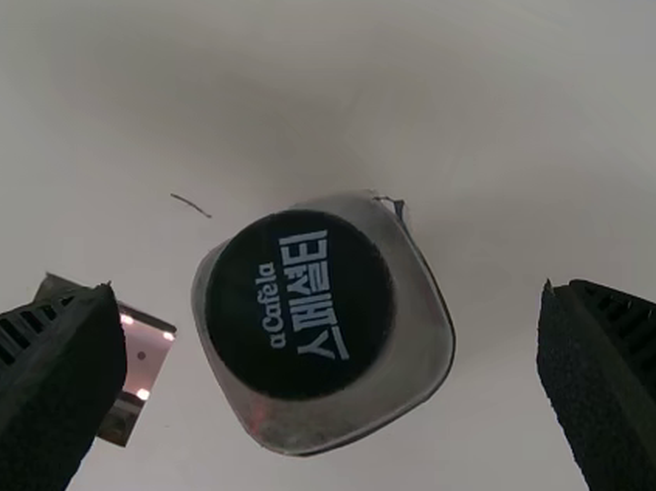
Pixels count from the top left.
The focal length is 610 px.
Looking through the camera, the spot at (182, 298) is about 0.29 m away.
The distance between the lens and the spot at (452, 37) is 0.30 m.
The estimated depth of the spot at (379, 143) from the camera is 0.29 m.
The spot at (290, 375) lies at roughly 0.12 m from the camera.
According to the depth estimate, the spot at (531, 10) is 0.30 m from the camera.
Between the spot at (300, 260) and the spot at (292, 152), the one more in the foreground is the spot at (300, 260).
